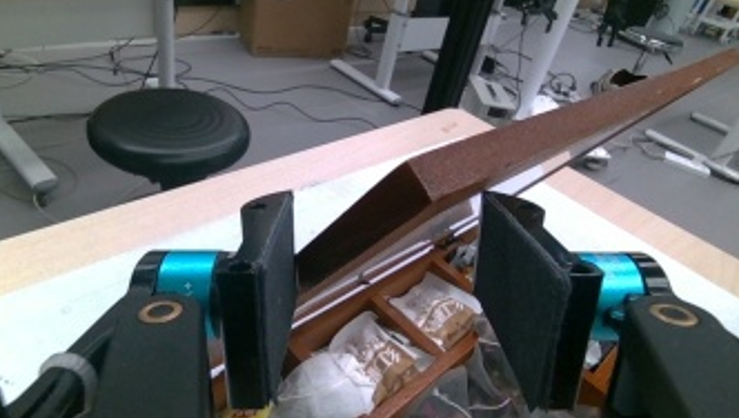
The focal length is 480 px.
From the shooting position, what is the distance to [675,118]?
3.00 meters

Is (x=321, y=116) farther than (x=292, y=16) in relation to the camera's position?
No

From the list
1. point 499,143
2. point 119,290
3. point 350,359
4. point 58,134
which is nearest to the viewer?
point 499,143

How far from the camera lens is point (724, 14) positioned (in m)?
5.01

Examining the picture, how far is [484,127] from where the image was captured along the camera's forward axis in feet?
2.36

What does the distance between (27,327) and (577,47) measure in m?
3.97

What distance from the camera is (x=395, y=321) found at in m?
0.28

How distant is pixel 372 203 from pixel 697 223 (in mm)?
2316

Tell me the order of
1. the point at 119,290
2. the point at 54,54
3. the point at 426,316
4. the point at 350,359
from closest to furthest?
the point at 350,359
the point at 426,316
the point at 119,290
the point at 54,54

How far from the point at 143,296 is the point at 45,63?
2.42 m

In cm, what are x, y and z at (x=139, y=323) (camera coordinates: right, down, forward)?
(-3.3, 1.6, 6.6)

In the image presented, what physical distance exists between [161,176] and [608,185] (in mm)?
1854

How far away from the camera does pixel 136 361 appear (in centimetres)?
5.9

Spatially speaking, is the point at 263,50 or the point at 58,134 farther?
the point at 263,50

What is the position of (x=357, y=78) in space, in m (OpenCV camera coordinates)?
(-0.065, -0.644, 2.422)

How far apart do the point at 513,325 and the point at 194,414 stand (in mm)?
62

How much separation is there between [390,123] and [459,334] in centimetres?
194.0

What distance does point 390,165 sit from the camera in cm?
53.9

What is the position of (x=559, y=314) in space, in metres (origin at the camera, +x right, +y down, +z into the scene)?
(0.030, 0.017, 0.078)

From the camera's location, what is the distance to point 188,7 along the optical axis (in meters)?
2.45

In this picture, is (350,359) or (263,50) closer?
(350,359)

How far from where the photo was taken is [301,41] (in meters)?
2.54

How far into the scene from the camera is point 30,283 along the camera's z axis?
31.5cm
